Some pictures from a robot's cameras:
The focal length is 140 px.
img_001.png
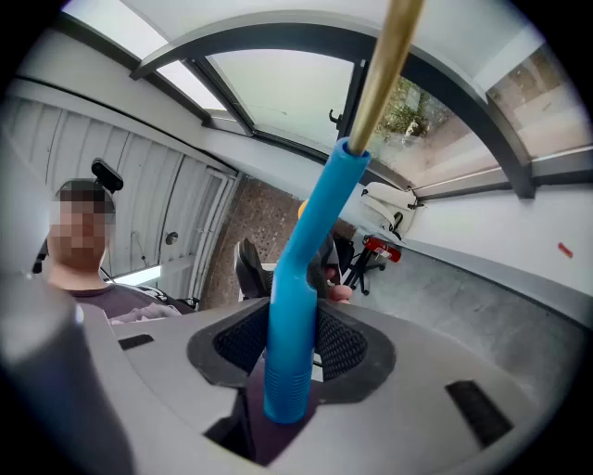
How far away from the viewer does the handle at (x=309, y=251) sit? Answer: 0.09 m
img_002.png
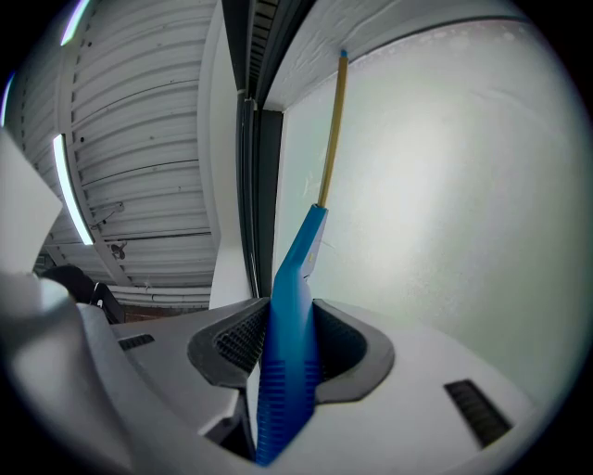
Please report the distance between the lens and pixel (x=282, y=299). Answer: 0.09 m
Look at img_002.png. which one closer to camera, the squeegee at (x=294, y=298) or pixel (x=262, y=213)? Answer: the squeegee at (x=294, y=298)
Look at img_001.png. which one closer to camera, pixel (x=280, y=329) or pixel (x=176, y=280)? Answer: pixel (x=280, y=329)
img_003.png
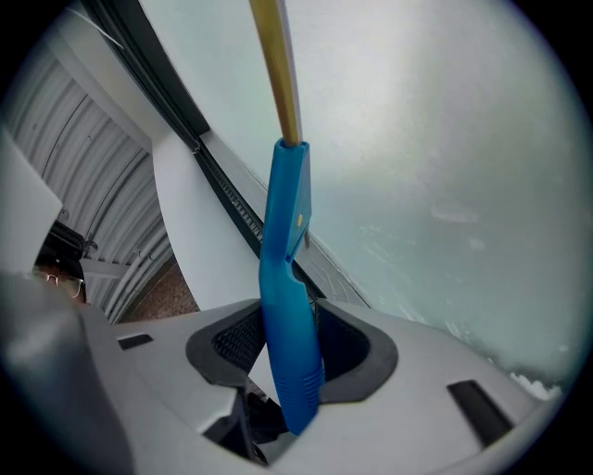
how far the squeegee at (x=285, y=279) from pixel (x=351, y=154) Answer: 0.34 m
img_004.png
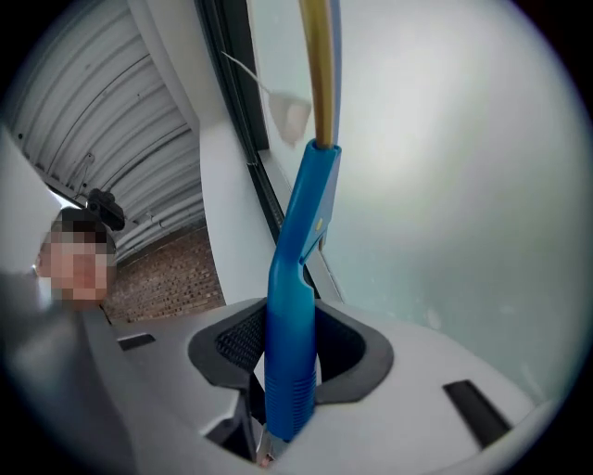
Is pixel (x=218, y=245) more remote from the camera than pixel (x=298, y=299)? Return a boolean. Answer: true
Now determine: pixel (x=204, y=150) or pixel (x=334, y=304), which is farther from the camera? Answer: pixel (x=204, y=150)
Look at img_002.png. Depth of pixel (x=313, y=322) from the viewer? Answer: 0.09 m
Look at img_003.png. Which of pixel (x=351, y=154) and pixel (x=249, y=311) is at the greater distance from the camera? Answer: pixel (x=351, y=154)
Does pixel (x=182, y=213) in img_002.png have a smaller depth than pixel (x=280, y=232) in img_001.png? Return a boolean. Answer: true
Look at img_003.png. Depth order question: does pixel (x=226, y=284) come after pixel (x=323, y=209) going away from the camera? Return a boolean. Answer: true
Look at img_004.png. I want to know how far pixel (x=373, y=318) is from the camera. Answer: 0.07 m
